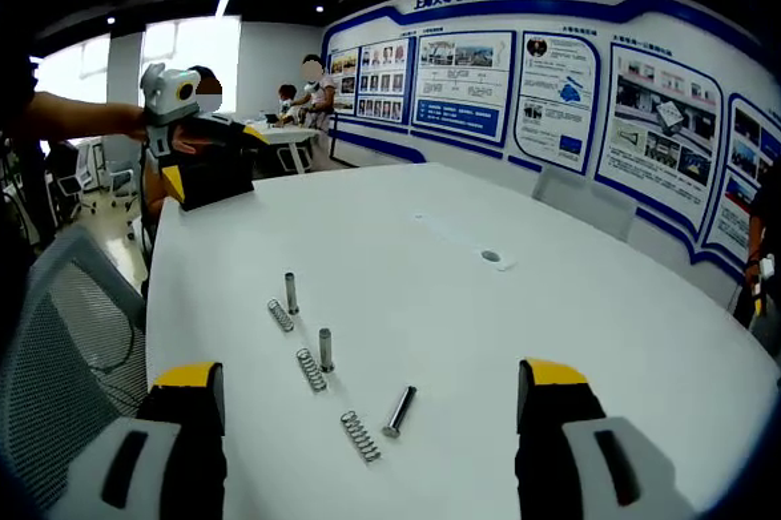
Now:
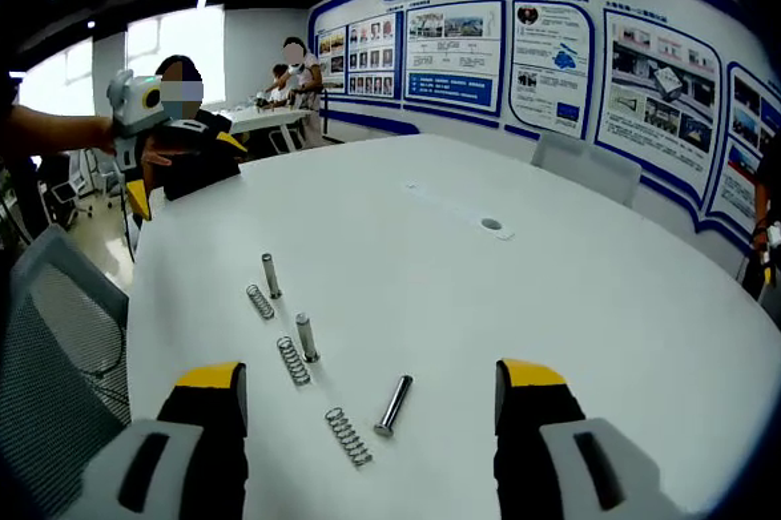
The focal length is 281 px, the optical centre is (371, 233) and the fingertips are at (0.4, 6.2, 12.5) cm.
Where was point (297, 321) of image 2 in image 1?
[320, 335]
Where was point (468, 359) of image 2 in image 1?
[468, 375]
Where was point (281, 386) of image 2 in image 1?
[299, 391]
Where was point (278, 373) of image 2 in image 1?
[297, 379]
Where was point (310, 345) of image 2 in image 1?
[328, 356]
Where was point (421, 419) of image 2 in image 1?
[425, 425]
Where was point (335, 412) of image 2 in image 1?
[349, 415]
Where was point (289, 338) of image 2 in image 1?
[307, 350]
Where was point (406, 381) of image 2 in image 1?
[410, 391]
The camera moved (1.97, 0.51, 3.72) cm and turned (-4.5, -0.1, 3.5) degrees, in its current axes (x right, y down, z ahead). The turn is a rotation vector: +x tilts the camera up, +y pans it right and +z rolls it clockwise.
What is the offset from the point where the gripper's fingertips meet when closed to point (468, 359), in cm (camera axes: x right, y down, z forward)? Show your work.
Same point in image 1: (468, 375)
Lens distortion: too large to triangulate
Depth by eye ≈ 24.4 cm
Right of the camera ≈ 9.6 cm
Down from the camera ≈ 12.4 cm
Offset = (right, down, depth) - fingertips = (9.6, 12.4, 24.4) - (0.4, 6.2, 12.5) = (9.2, 6.2, 11.9) cm
Between the fingers? no
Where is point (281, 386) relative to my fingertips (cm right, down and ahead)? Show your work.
Same point in image 1: (299, 391)
Lens distortion: too large to triangulate
Depth by eye ≈ 21.5 cm
Right of the camera ≈ -8.0 cm
Down from the camera ≈ 13.7 cm
Offset = (right, down, depth) - fingertips = (-8.0, 13.7, 21.5) - (0.4, 6.2, 12.5) = (-8.4, 7.5, 9.0) cm
Between the fingers? no
